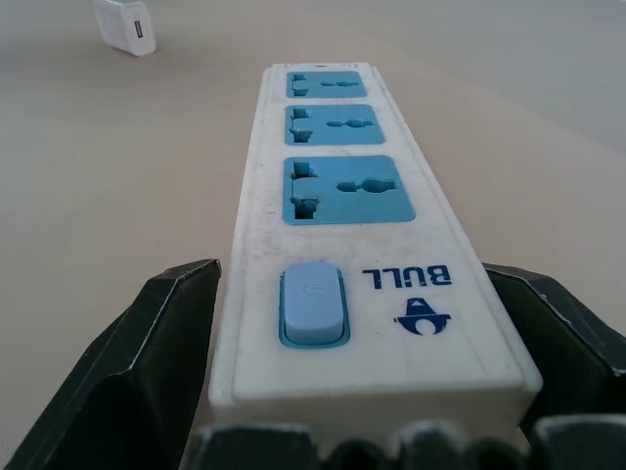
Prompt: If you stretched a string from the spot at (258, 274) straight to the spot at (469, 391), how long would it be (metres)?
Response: Around 0.044 m.

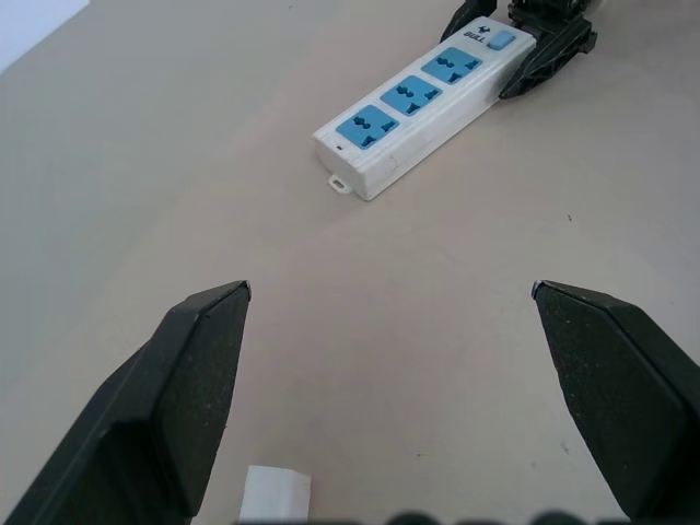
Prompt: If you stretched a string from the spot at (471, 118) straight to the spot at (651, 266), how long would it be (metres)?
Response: Around 0.156 m.

